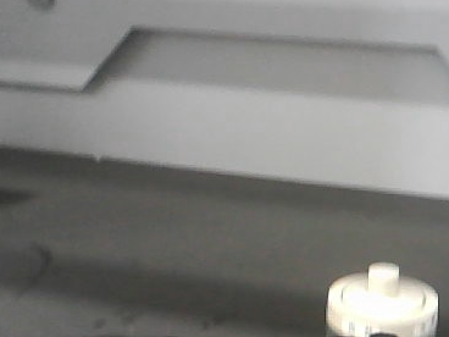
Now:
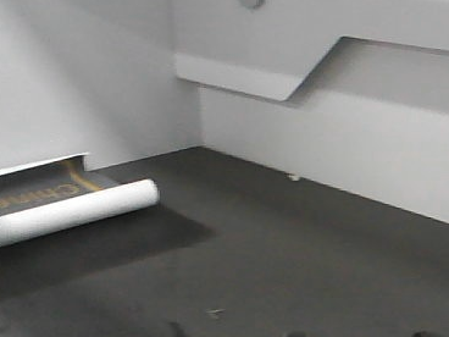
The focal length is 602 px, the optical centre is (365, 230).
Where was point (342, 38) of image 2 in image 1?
[131, 30]
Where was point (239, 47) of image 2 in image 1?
[29, 44]
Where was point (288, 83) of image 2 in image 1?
[83, 73]
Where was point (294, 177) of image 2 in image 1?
[96, 157]
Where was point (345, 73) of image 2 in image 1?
[138, 61]
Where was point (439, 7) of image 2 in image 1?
[214, 2]
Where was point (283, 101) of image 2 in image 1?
[79, 91]
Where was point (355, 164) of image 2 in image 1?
[154, 139]
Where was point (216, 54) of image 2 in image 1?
[4, 52]
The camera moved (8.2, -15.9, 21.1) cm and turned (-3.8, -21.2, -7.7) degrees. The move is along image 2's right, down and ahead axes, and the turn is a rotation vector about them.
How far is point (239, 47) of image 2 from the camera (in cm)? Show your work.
Match in image 1: (29, 44)
Lens distortion: small
Corrected for the turn = (29, 44) rotated by (3.8, 21.2, 7.7) degrees = (303, -3)
Parallax in x = 303 - 239 = 64 px
Pixels from centre = 303 - 365 = -62 px
Depth = (focal length * move right - pixels from centre * move ahead) / parallax = (602 * 8.2 - (-62) * 21.1) / 64 = (4936.4 - (-1308.2)) / 64 = 6244.6 / 64 = 97.6 cm
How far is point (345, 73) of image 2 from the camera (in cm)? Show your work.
Match in image 1: (138, 61)
Lens distortion: small
Corrected for the turn = (138, 61) rotated by (3.8, 21.2, 7.7) degrees = (394, 15)
Parallax in y = 15 - 73 = -58 px
Pixels from centre = 15 - 230 = -215 px
Depth = (focal length * move down - pixels from centre * move ahead) / parallax = (602 * (-15.9) - (-215) * 21.1) / (-58) = (-9571.8 - (-4536.5)) / (-58) = -5035.3 / (-58) = 86.8 cm
